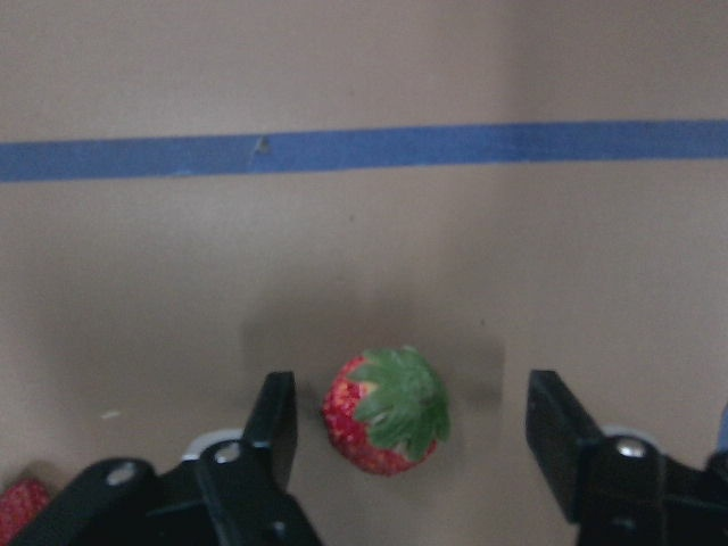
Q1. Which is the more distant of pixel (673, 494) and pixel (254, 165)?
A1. Pixel (254, 165), it's more distant.

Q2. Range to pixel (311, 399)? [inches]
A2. Close to 6.1 in.

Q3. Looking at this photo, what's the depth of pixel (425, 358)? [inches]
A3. It's roughly 6.0 in from the lens.

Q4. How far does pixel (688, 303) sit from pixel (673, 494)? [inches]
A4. Around 2.7 in.

